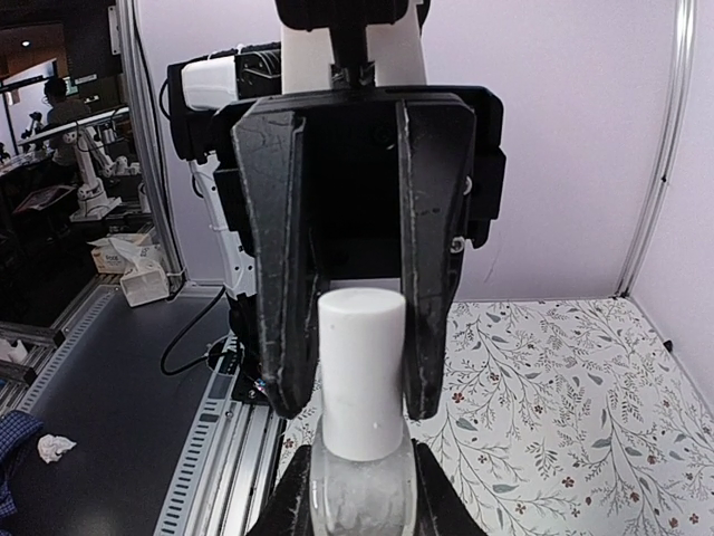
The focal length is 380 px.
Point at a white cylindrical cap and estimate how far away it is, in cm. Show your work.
Location: (360, 318)
Edges: (321, 374), (401, 374)
Size in the image = 401 - 321 = 80 px
True size ≈ 1.3 cm
Distance from the camera = focal length * true size / size in the image = 380 * 1.3 / 80 = 6.2 cm
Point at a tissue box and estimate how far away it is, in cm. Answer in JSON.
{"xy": [107, 261], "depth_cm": 80.8}
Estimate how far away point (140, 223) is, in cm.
109.0
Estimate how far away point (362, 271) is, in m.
0.142
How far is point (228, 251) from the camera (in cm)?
47.8
